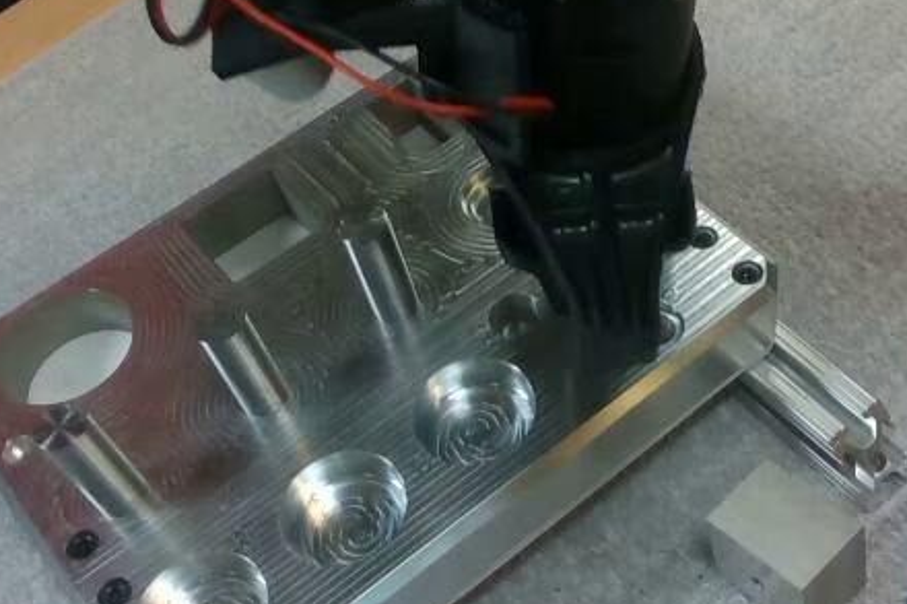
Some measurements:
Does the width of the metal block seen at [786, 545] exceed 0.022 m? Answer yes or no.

yes

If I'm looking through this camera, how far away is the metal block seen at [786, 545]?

about 38.6 cm

